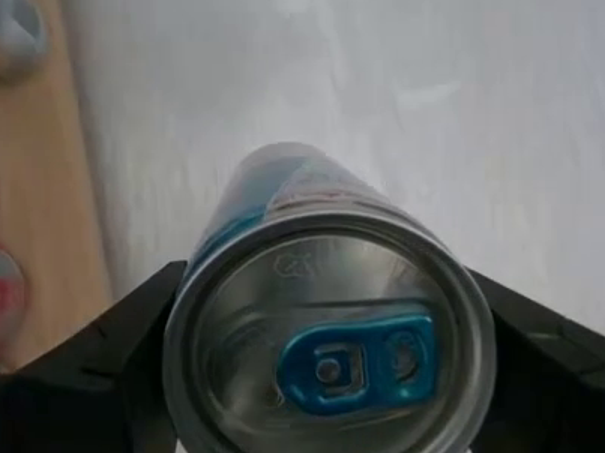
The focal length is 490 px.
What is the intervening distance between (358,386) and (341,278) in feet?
0.054

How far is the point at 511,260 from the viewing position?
33.6cm

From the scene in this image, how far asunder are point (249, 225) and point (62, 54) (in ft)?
0.887

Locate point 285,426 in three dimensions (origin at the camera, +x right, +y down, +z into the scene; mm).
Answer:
(-3, 31, 76)

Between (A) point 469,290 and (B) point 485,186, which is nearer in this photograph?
(A) point 469,290

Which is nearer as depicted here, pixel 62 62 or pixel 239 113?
pixel 62 62

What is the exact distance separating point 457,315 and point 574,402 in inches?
0.73

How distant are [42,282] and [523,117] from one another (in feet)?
1.076

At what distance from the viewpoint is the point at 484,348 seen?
0.078 m

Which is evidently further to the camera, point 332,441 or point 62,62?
point 62,62

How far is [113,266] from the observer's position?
0.320 m

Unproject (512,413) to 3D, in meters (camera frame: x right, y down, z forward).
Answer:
(0.035, 0.031, 0.084)

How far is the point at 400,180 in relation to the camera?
1.098 feet

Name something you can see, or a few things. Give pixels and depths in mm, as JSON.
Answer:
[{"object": "lid", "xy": [356, 368], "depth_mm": 75}]

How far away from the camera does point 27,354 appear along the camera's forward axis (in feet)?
0.878

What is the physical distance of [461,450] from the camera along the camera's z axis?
0.078m

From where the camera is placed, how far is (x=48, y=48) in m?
0.279

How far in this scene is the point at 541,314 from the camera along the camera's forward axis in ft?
0.289
